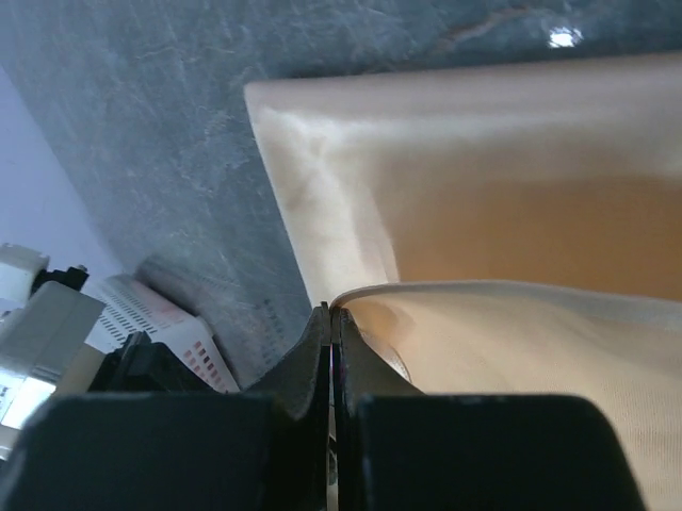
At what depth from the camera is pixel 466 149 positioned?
111 millimetres

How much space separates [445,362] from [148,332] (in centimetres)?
35.0

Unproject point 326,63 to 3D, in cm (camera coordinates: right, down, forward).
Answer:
(-0.4, -6.5, 14.0)

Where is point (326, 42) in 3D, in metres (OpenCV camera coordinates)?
(-0.004, -0.070, 0.135)

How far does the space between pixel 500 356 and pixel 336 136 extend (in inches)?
3.75

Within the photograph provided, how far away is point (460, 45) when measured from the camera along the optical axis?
0.344ft

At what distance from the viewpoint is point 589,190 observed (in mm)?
97

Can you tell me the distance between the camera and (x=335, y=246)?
174mm

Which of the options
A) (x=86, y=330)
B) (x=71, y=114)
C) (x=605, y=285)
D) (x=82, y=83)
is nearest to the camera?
(x=605, y=285)

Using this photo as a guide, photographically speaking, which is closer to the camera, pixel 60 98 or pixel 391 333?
pixel 391 333

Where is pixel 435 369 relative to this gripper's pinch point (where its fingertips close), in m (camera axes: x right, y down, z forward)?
(0.043, 0.028, 0.028)

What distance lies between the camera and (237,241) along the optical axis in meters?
0.273

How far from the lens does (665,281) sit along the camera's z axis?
9.7cm

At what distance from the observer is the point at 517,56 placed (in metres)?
0.097

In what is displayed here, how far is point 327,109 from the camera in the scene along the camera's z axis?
13.3cm

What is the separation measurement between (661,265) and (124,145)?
36.2 centimetres

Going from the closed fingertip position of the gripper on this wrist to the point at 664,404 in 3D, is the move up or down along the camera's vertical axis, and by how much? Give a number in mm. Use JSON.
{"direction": "down", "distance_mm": 19}

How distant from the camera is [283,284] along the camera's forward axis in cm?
25.6

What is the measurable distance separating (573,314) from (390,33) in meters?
0.094

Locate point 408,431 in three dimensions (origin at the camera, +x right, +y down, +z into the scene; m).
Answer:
(0.005, 0.014, 0.032)

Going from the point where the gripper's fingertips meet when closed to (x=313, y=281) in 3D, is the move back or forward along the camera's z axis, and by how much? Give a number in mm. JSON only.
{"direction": "forward", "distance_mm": 50}

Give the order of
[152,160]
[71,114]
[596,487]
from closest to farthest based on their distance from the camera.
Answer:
[596,487] < [152,160] < [71,114]

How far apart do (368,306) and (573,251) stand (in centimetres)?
7.7

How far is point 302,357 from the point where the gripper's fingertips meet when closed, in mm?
53

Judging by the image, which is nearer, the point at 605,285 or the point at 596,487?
the point at 596,487

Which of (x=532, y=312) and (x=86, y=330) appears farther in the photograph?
(x=86, y=330)

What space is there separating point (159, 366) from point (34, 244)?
0.595m
